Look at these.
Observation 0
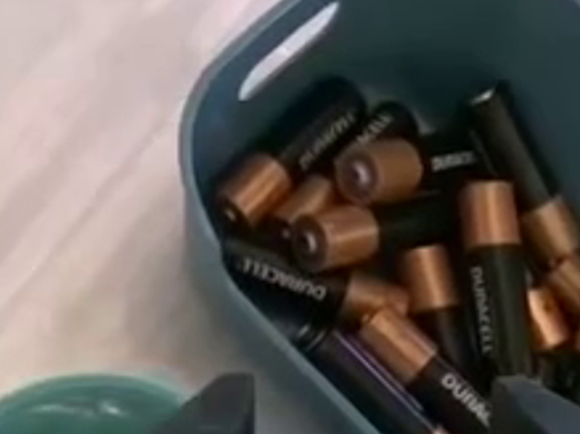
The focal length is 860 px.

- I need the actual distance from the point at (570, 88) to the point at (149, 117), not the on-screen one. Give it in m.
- ~0.104 m
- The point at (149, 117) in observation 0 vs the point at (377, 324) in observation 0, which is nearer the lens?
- the point at (377, 324) in observation 0
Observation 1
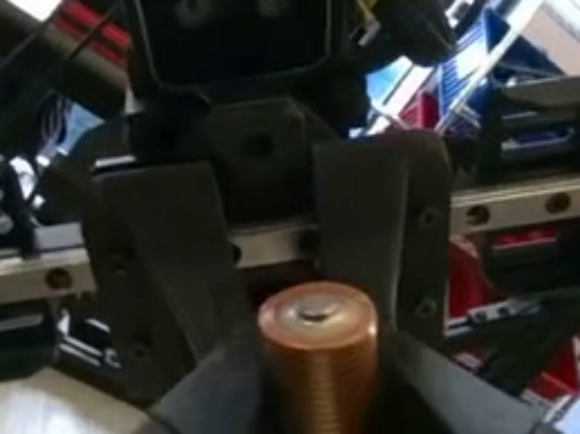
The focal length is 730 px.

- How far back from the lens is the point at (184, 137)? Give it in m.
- ~0.167 m
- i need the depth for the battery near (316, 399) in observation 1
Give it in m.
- ~0.086 m
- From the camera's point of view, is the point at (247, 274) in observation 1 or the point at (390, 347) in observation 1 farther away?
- the point at (247, 274) in observation 1
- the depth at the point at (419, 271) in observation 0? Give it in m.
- ~0.207 m
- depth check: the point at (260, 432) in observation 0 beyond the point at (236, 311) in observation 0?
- yes
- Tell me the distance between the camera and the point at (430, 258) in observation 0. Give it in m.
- ~0.208 m
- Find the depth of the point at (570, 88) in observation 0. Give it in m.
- ~0.207 m
